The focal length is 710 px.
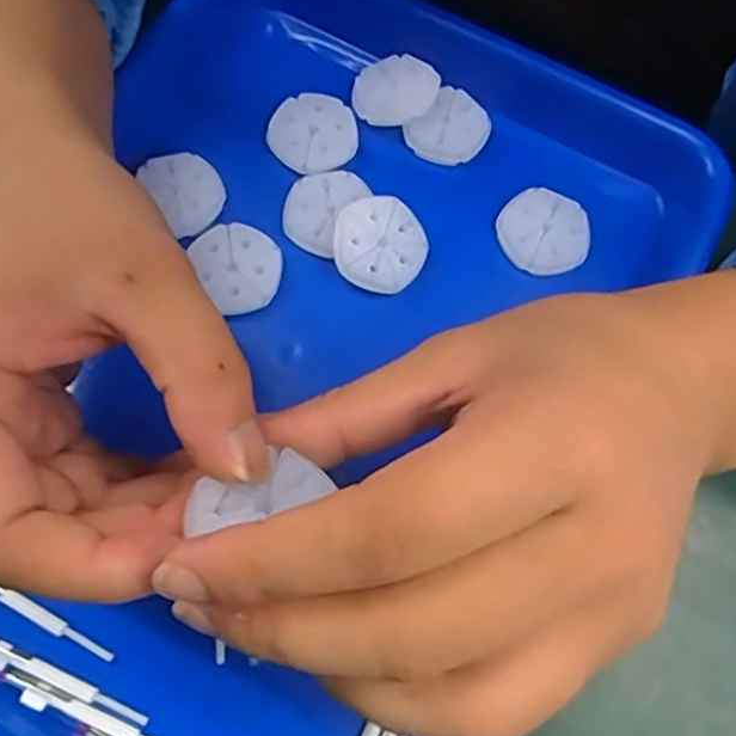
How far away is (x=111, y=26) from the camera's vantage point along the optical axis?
28.0 cm

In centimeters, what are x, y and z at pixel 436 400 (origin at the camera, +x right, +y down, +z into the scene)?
(1.8, 0.9, 18.8)

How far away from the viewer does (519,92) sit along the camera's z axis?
33.5 cm

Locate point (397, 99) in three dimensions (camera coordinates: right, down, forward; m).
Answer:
(0.013, -0.116, 0.309)

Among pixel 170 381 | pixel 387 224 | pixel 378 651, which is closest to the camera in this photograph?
pixel 378 651

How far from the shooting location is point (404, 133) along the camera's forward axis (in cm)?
31.3

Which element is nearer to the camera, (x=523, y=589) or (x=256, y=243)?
(x=523, y=589)

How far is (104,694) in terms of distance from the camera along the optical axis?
0.777ft

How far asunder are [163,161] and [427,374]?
175 mm

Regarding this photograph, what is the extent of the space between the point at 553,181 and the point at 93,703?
0.903 feet

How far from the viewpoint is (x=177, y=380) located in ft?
0.564

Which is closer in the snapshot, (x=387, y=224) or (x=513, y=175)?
(x=387, y=224)

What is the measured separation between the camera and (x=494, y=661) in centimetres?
15.1

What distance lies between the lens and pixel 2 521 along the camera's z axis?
6.16 inches

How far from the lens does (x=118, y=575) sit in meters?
0.162

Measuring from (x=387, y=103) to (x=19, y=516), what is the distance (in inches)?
9.00

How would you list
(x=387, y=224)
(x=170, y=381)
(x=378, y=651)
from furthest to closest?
(x=387, y=224), (x=170, y=381), (x=378, y=651)

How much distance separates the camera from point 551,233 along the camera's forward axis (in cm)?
29.8

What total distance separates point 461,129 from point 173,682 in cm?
24.7

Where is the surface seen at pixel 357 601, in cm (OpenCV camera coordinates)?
(-0.2, 4.8, 14.6)

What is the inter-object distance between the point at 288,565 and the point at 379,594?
2.0cm

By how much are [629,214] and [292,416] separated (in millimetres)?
199

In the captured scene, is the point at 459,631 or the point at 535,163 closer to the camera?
the point at 459,631
